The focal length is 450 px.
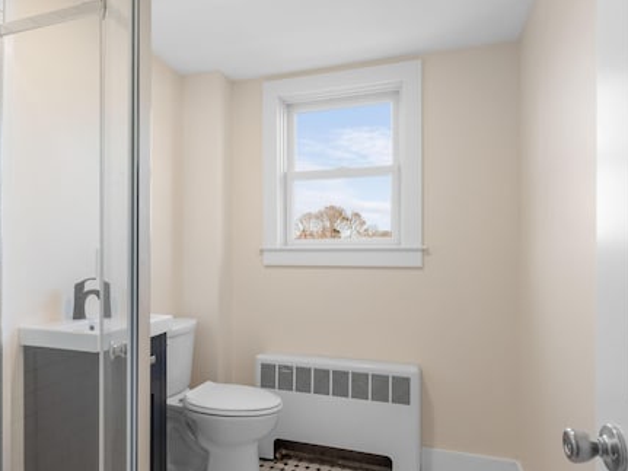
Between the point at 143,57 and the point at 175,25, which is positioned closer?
the point at 143,57

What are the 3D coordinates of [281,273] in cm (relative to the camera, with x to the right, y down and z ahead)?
(-20, 23, 268)

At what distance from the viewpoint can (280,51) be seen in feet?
8.01

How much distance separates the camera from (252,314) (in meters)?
2.71

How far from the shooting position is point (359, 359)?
254 centimetres

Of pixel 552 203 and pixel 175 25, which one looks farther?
pixel 175 25

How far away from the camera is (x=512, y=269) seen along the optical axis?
2.40m

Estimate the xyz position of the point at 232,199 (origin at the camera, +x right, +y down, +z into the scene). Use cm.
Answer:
(-52, -22, 278)

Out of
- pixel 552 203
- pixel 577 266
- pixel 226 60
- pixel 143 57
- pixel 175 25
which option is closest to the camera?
pixel 143 57

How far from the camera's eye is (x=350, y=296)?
258 cm

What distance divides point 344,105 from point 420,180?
66cm

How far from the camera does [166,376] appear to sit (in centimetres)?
203

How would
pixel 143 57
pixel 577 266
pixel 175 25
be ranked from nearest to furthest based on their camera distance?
pixel 143 57, pixel 577 266, pixel 175 25

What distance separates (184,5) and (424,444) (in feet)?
8.07

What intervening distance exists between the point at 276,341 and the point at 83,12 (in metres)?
2.06

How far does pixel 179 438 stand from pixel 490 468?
5.15 feet

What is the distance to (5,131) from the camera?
0.89 meters

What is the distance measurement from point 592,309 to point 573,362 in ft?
0.81

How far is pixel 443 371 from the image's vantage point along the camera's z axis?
2.46 metres

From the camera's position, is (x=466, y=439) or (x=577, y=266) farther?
(x=466, y=439)

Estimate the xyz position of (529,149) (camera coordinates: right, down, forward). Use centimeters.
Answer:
(94, -38, 215)

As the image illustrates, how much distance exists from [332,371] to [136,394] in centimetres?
171

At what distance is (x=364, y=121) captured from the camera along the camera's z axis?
2.74 meters
